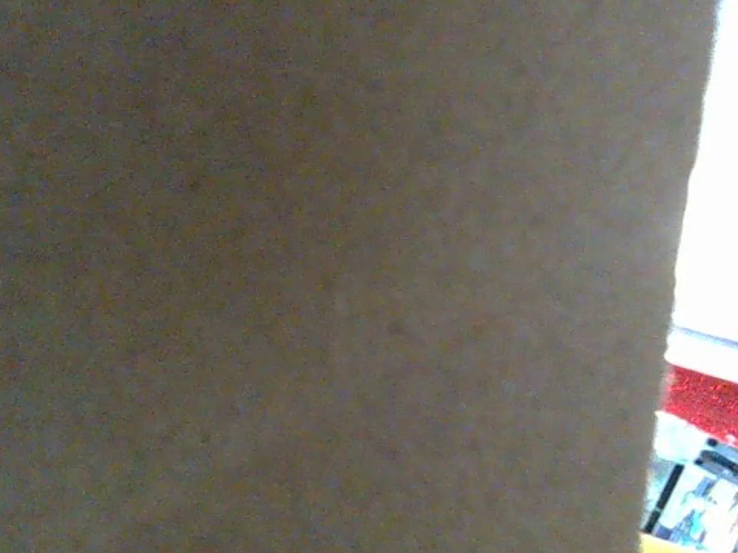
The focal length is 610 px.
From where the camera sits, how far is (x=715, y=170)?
15.2cm

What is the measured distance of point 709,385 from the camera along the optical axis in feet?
1.249

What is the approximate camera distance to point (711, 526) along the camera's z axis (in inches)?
49.97

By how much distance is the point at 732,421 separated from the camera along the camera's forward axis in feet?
1.224

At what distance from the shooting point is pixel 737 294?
240 millimetres

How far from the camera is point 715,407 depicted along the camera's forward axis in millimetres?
380
